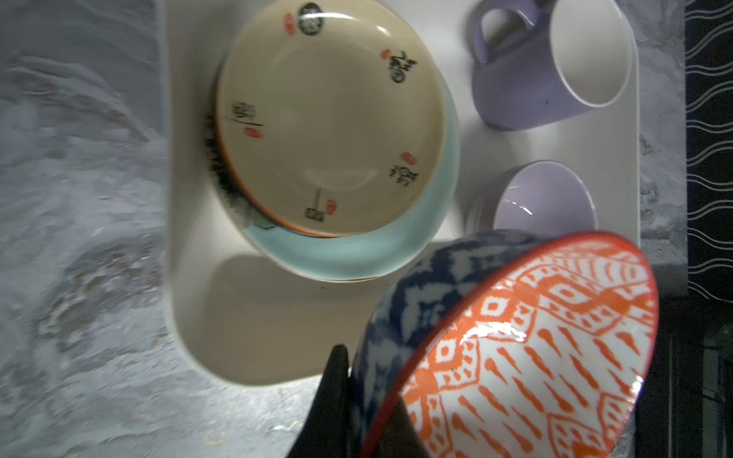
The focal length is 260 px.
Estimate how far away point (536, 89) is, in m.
0.206
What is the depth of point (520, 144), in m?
0.289
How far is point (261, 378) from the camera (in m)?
0.142
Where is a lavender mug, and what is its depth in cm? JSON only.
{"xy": [553, 65], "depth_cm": 18.7}
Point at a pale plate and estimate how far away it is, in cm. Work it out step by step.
Position in the image: (332, 107)
Edge pixels: (215, 118), (445, 118)
Size in pixels = 445 - 215 = 230 px
True size ≈ 15.6 cm
Distance = focal length · true size / size in pixels = 260 · 15.6 / 230 = 17.6 cm
